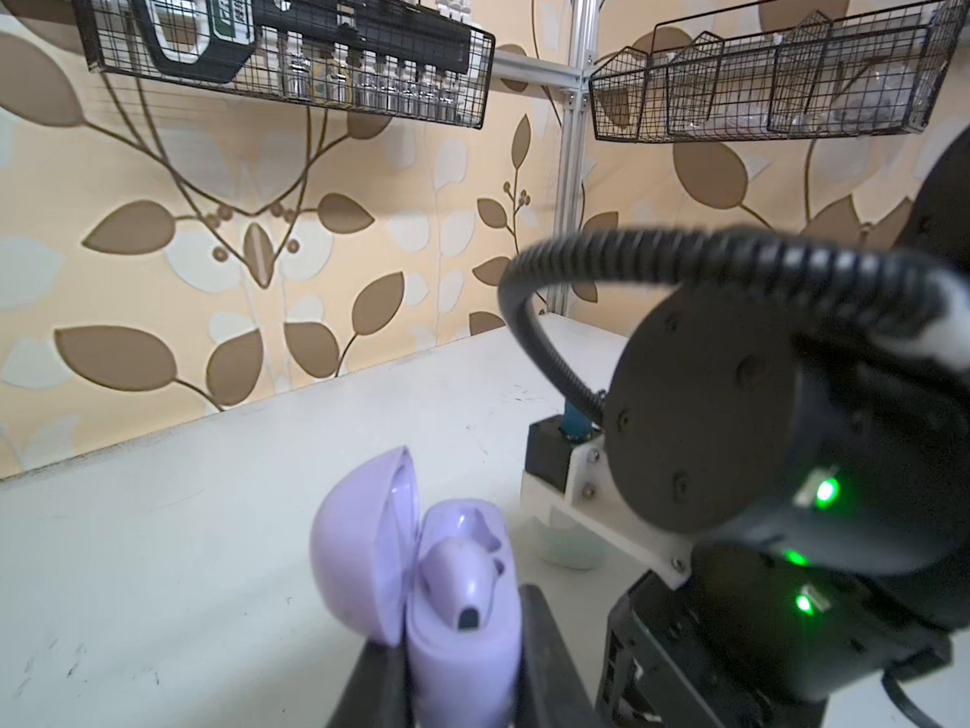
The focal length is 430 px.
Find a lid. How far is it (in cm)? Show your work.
Location: (362, 544)
Opposite edges: (312, 532), (415, 549)
Apparent size = sqrt((415 - 312)^2 + (549 - 532)^2) = 104 px
True size: about 2.0 cm
Distance = focal length * true size / apparent size = 430 * 2.0 / 104 = 8.3 cm
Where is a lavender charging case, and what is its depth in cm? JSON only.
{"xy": [413, 583], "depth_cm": 7.9}
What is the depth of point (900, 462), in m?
0.08
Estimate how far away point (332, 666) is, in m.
0.27
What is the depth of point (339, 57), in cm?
39.6
